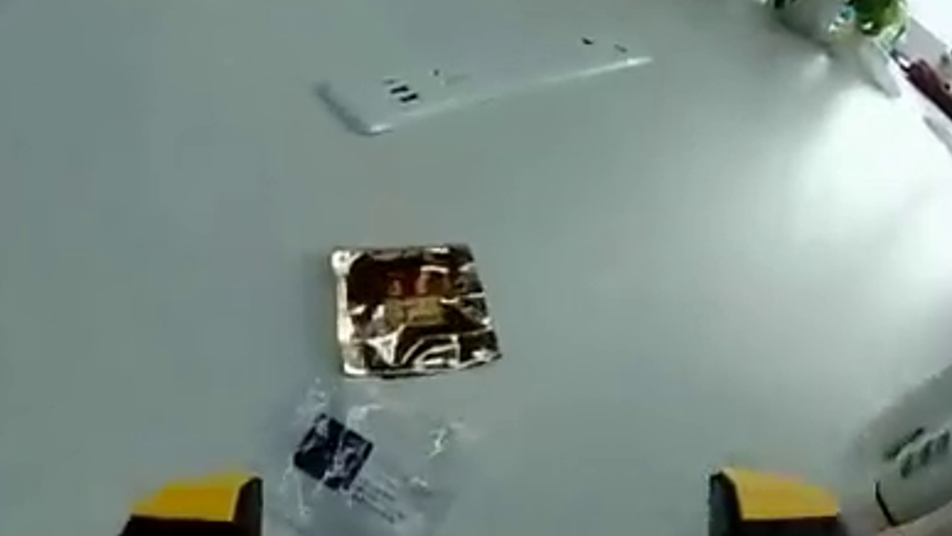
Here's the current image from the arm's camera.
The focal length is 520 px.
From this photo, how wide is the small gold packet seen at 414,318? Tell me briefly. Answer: About 0.061 meters.
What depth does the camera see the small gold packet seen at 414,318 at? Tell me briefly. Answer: Approximately 0.205 meters.
